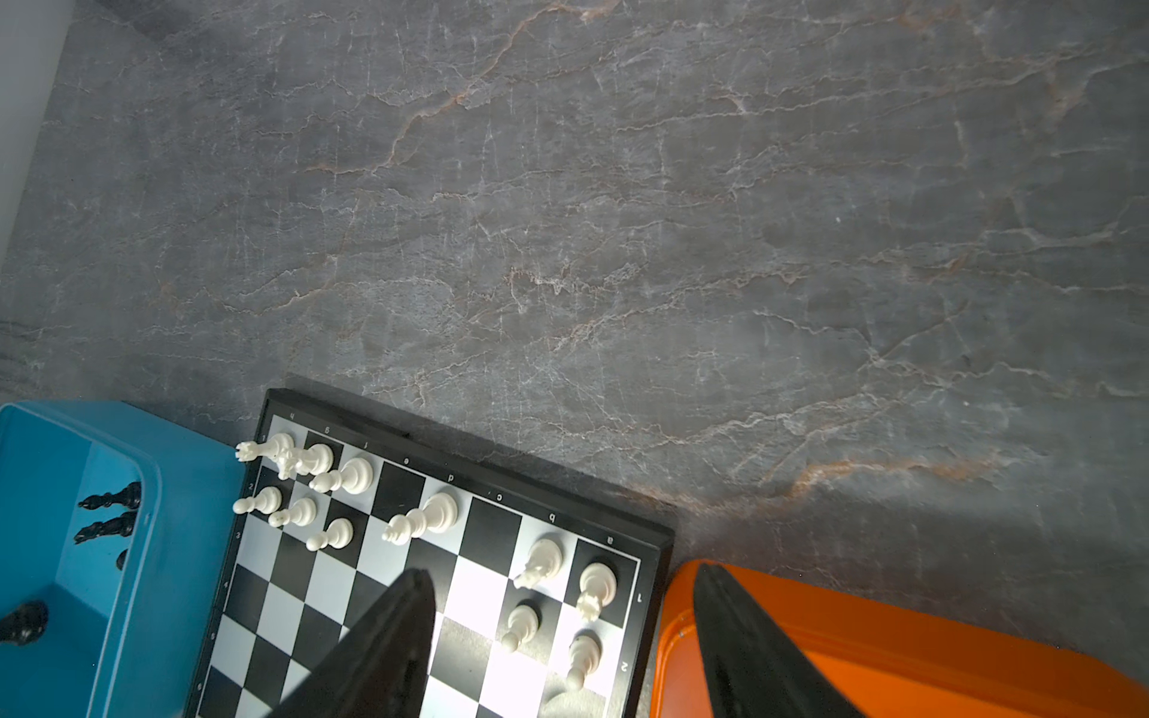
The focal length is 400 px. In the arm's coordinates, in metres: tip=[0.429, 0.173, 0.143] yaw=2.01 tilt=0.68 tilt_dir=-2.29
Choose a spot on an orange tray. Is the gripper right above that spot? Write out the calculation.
Orange tray: at (907, 664)
Going straight down, the gripper lands at: (631, 491)
Offset right in the image ≈ 0.099 m
Offset up in the image ≈ -0.042 m
Image right, in the arm's axes = (cos(yaw), sin(yaw)) = (cos(2.01), sin(2.01)) = (-0.425, 0.905)
Image up, in the arm's axes = (-sin(yaw), cos(yaw)) = (-0.905, -0.425)
Move = offset right × image right + offset up × image up = 0.099 × (-0.425, 0.905) + (-0.042) × (-0.905, -0.425) = (-0.004, 0.107) m
New position = tip + move = (0.429, 0.173) + (-0.004, 0.107) = (0.425, 0.280) m
Length of the move = √((-0.004)² + 0.107²) = 0.107 m
Lined up (within 0.02 m)? 0.107 ≥ 0.02, so no
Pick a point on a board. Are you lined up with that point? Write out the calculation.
Board: at (292, 596)
Going straight down, the gripper lands at: (631, 491)
Offset right in the image ≈ -0.213 m
Offset up in the image ≈ -0.066 m
Image right, in the arm's axes = (cos(yaw), sin(yaw)) = (cos(2.01), sin(2.01)) = (-0.425, 0.905)
Image up, in the arm's axes = (-sin(yaw), cos(yaw)) = (-0.905, -0.425)
Move = offset right × image right + offset up × image up = -0.213 × (-0.425, 0.905) + (-0.066) × (-0.905, -0.425) = (0.150, -0.165) m
New position = tip + move = (0.429, 0.173) + (0.150, -0.165) = (0.579, 0.008) m
Length of the move = √(0.150² + (-0.165)²) = 0.223 m
Lined up (within 0.02 m)? 0.223 ≥ 0.02, so no
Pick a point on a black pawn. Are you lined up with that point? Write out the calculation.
Black pawn: at (129, 495)
Going straight down, the gripper lands at: (631, 491)
Offset right in the image ≈ -0.390 m
Offset up in the image ≈ -0.014 m
Image right, in the arm's axes = (cos(yaw), sin(yaw)) = (cos(2.01), sin(2.01)) = (-0.425, 0.905)
Image up, in the arm's axes = (-sin(yaw), cos(yaw)) = (-0.905, -0.425)
Move = offset right × image right + offset up × image up = -0.390 × (-0.425, 0.905) + (-0.014) × (-0.905, -0.425) = (0.178, -0.347) m
New position = tip + move = (0.429, 0.173) + (0.178, -0.347) = (0.607, -0.174) m
Length of the move = √(0.178² + (-0.347)²) = 0.390 m
Lined up (within 0.02 m)? 0.390 ≥ 0.02, so no
